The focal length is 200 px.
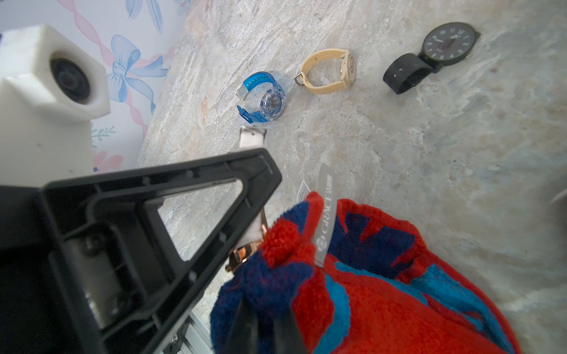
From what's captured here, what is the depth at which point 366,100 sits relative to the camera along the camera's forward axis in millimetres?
232

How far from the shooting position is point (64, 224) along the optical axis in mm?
63

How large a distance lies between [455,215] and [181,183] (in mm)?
220

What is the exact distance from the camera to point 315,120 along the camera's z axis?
0.262m

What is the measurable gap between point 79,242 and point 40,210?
15mm

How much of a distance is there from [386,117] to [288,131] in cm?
12.0

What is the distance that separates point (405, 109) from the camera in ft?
0.684

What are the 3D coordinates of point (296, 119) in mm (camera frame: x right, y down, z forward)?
(35, -75, 278)

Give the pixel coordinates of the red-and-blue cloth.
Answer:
[384, 291]

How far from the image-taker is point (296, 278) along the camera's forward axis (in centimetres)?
7.3

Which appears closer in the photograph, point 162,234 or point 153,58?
point 162,234

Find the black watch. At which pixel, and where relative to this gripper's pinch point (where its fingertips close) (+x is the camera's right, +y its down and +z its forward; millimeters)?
(444, 42), offset (167, -171, 96)

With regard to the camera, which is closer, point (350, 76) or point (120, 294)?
point (120, 294)

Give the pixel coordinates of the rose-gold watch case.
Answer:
(245,254)

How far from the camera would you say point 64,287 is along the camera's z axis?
58 mm

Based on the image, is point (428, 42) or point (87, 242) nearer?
point (87, 242)

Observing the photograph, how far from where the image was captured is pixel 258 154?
0.260 ft

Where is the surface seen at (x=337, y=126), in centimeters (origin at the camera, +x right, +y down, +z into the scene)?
(8.2, -5.9, 24.5)

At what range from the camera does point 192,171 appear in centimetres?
7.8

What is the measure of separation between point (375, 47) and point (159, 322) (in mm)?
302
